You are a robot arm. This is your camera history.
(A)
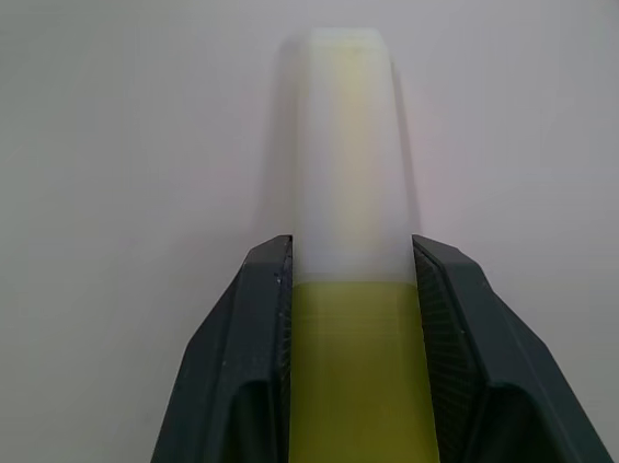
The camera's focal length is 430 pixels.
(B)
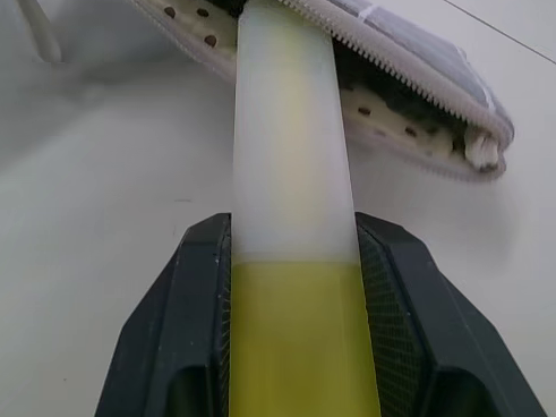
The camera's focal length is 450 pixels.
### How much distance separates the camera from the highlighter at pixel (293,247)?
about 8.4 cm

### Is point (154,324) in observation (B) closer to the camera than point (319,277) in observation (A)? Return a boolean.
true

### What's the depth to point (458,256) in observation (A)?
about 8.0 cm

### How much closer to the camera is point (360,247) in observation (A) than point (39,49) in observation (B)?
8.5 cm

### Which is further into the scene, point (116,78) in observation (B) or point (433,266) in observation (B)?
point (116,78) in observation (B)

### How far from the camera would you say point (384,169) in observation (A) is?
about 9.8 cm

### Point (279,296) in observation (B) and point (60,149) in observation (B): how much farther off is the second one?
about 7.3 cm

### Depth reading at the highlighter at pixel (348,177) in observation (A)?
about 9.6 cm

